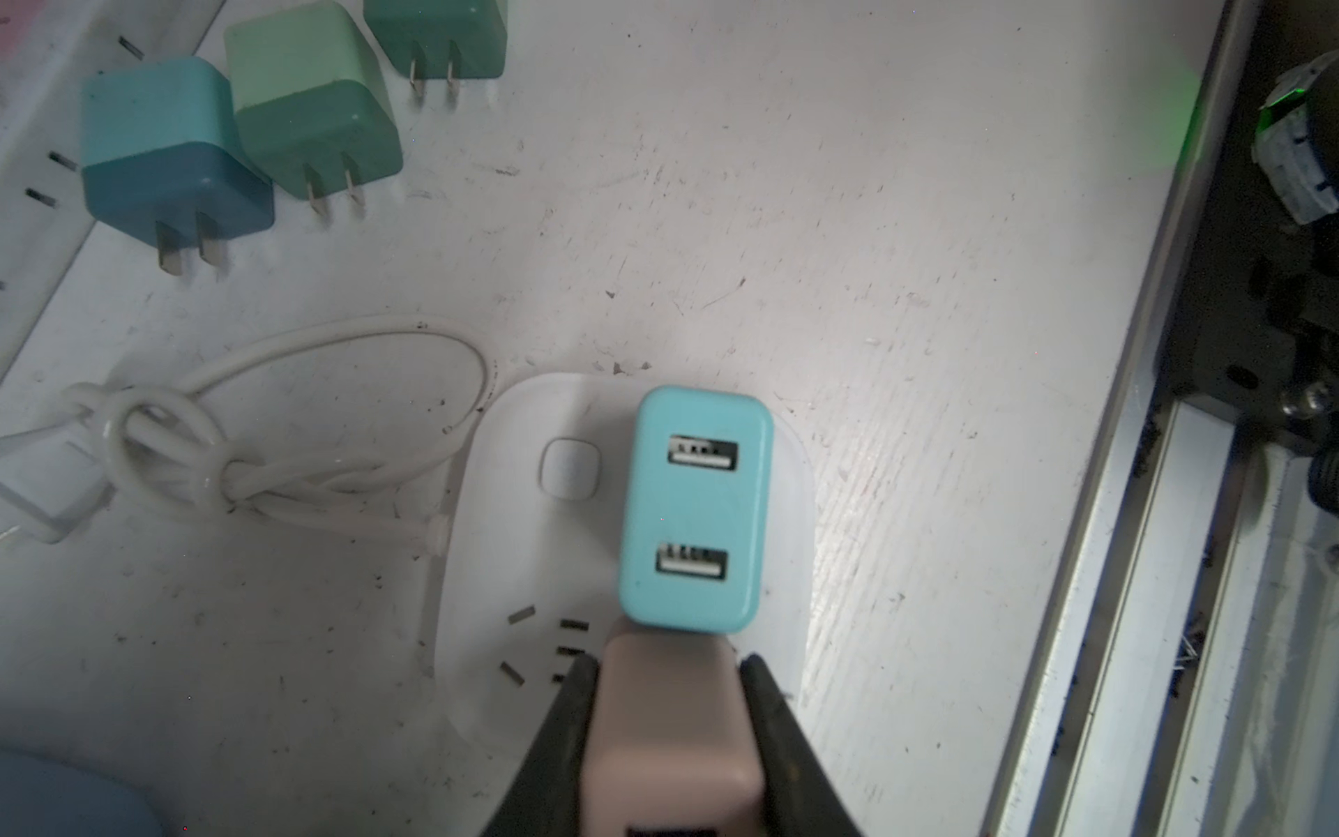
closer one (the teal plug at pixel (443, 39), the blue socket block at pixel (694, 518)): blue socket block
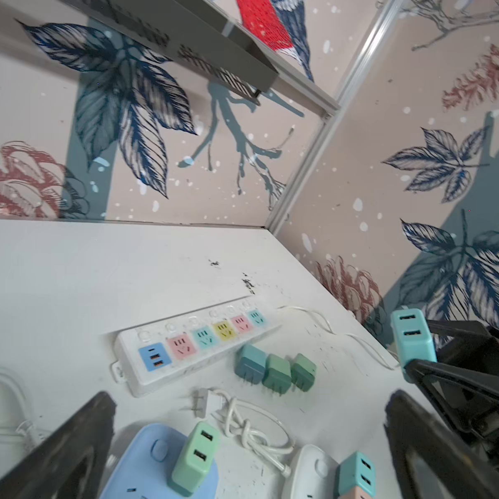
closer one (the teal plug at pixel (277, 380), the green plug at pixel (193, 463)): green plug
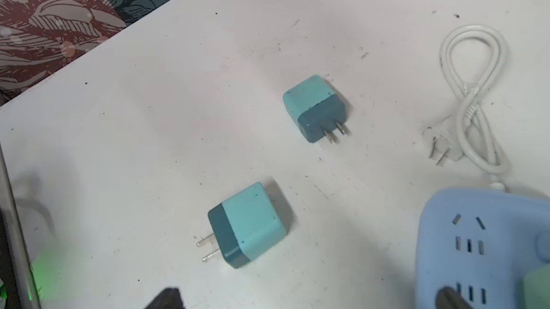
closer one (the teal plug at pixel (248, 227), the blue socket block at pixel (317, 108)): teal plug
